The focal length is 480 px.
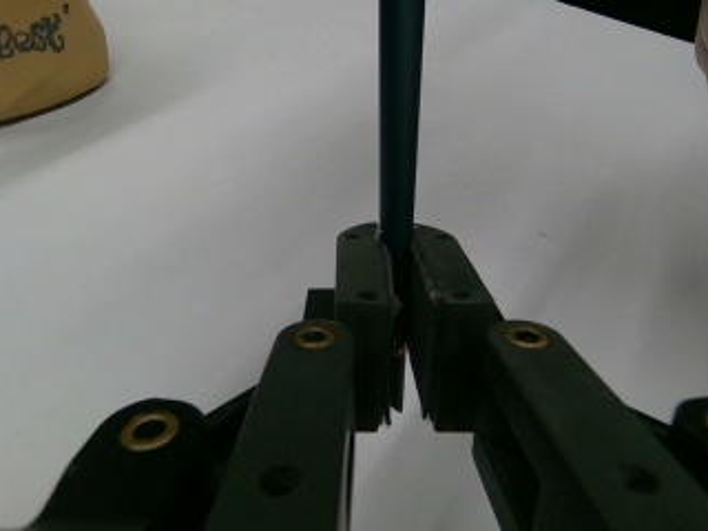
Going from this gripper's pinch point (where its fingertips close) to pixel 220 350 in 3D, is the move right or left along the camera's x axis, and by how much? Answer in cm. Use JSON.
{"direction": "left", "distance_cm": 5.2}

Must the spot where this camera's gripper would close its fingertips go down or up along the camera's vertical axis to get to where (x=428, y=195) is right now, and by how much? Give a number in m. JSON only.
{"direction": "up", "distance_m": 0.032}

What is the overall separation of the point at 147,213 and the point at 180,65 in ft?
0.366

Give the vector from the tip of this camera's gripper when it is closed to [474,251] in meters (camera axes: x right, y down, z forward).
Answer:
(0.035, -0.008, 0.075)

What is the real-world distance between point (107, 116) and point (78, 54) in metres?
0.026

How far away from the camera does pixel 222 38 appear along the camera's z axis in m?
0.275

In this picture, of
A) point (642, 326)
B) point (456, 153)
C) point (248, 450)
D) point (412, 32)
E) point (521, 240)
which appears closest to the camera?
point (248, 450)

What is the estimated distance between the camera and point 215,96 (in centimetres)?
23.6

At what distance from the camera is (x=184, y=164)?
0.655 ft

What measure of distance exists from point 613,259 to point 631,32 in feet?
0.891

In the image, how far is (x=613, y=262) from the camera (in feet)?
0.631

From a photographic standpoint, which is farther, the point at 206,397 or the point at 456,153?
the point at 456,153

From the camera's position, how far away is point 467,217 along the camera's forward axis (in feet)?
0.653

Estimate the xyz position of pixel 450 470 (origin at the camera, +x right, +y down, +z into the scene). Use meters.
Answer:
(0.026, 0.056, 0.130)

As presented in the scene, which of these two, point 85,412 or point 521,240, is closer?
point 85,412

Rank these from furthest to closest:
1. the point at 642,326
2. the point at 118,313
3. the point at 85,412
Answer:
the point at 642,326 > the point at 118,313 > the point at 85,412

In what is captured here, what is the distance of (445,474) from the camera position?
12.9cm

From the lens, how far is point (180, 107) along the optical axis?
22.6 cm

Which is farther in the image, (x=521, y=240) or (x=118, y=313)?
(x=521, y=240)

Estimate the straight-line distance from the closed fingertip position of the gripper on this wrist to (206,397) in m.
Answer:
0.067

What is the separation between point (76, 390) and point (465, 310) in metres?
0.112

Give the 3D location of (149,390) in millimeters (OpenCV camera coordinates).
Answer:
(-57, 35, 135)

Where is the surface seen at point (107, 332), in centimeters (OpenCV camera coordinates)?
(-7.4, 2.0, 14.5)

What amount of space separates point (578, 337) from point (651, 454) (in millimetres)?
121

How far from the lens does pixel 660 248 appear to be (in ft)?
0.661

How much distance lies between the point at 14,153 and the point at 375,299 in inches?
7.27

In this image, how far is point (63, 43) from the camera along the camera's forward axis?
0.647 ft
